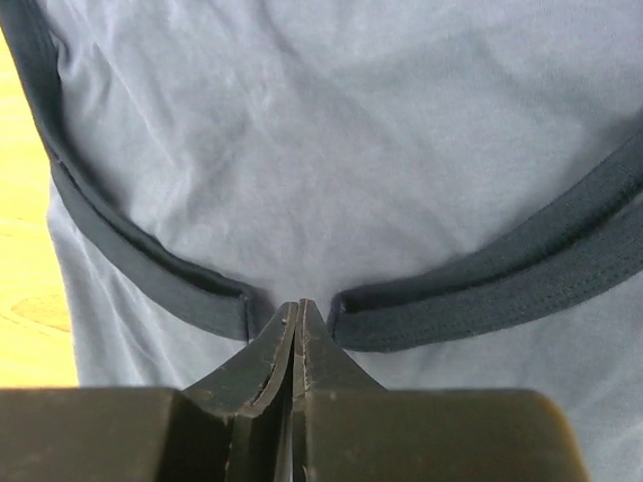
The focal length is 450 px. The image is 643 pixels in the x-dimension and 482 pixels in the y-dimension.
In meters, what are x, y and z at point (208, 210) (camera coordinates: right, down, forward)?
(-0.046, -0.013, 0.182)

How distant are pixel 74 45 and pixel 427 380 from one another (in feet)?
0.664

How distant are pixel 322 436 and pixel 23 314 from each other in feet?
0.863

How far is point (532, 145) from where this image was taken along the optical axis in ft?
0.469

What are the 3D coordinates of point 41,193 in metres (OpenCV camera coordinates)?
(-0.138, -0.024, 0.215)

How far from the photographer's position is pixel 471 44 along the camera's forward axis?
0.146 m

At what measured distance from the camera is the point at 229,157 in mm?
175

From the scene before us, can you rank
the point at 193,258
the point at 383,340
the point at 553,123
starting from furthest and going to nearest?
1. the point at 193,258
2. the point at 383,340
3. the point at 553,123

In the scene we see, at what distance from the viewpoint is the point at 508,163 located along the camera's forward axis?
14.6 cm

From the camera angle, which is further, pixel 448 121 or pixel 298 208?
pixel 298 208

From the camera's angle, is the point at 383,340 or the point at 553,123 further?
the point at 383,340

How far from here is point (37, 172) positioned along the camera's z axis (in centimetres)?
21.4

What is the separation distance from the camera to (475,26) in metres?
0.145

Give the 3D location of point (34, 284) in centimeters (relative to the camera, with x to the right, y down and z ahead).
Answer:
(-15.1, 2.3, 22.8)

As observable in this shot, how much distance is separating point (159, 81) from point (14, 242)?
0.416 feet

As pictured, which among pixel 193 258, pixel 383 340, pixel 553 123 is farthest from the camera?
pixel 193 258

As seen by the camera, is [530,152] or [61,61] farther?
[61,61]

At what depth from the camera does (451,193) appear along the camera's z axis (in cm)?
15.3

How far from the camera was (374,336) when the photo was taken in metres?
0.166

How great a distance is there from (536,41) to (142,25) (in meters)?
0.145

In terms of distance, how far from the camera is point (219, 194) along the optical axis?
0.589 feet

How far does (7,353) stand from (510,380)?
26.5cm

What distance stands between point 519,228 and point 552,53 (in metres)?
0.055
